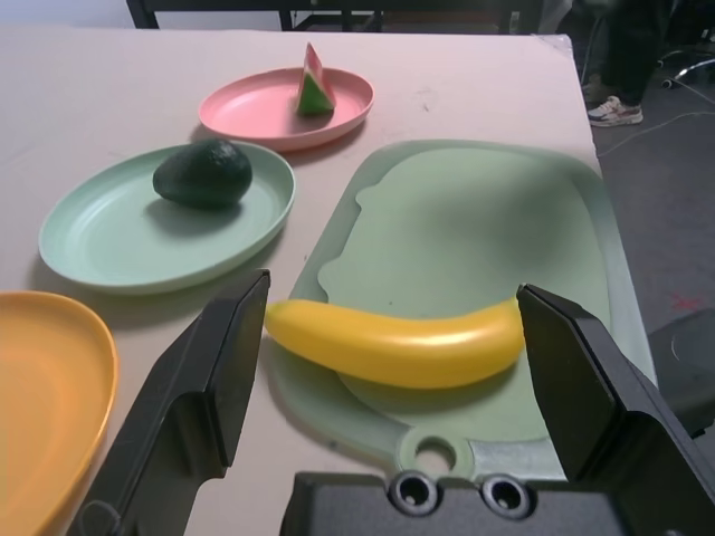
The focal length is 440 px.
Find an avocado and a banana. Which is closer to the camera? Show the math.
Avocado: at (207, 175), depth ≈ 33.9 cm
Banana: at (445, 352), depth ≈ 21.1 cm
Compare the depths: 21.1 < 33.9
Closer: banana
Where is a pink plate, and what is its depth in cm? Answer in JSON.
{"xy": [251, 108], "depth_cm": 50.5}
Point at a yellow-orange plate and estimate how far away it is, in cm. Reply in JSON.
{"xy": [58, 352], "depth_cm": 26.9}
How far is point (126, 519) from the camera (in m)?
0.061
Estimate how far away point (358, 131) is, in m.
0.464
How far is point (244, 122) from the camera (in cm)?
48.1
